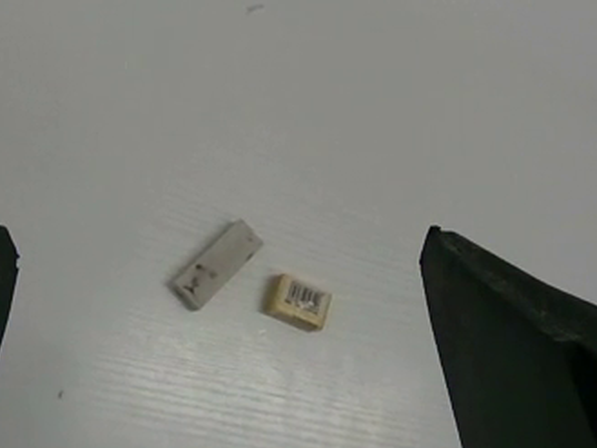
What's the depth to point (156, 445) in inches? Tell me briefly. Close to 14.6 inches.
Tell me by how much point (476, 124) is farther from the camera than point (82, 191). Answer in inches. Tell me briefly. Estimated 4.7 inches.
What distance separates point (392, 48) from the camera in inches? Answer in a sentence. Point (392, 48) sits about 19.2 inches away.
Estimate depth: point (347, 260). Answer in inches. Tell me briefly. Maybe 17.2 inches.
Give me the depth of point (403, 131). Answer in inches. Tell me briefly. 18.7 inches.
